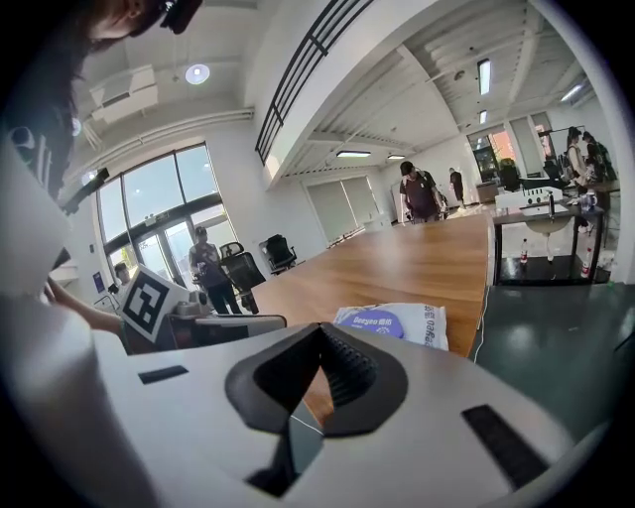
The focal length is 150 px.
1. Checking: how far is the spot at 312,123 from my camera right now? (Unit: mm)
Around 1781 mm
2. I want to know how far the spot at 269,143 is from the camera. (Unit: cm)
Around 305.8 cm
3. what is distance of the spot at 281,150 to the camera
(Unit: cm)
Around 254.3 cm
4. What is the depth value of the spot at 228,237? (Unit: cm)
Around 360.5 cm
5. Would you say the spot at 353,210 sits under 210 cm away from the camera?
No
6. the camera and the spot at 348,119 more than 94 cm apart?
Yes
